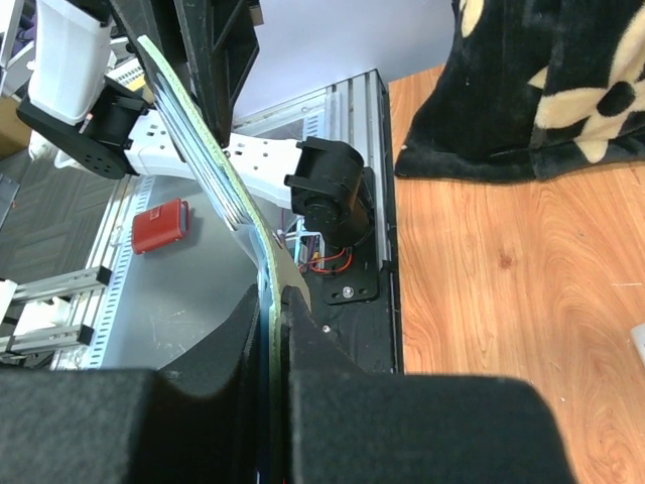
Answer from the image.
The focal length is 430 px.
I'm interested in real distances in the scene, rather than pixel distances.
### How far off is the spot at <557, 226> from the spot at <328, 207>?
24.2 cm or so.

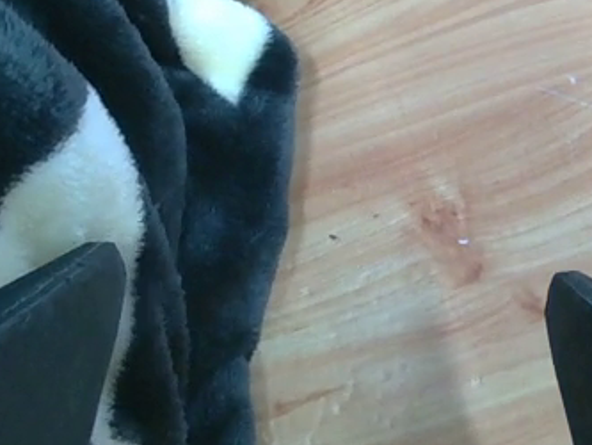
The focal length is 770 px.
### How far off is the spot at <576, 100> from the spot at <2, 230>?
16.6 cm or so.

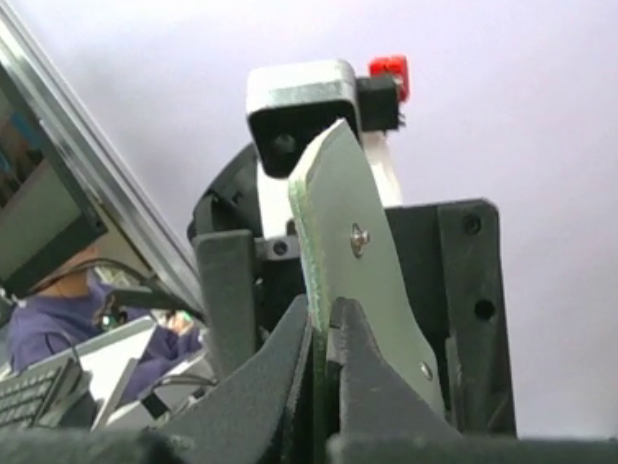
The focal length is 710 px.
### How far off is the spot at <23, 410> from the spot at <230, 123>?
33.0 cm or so.

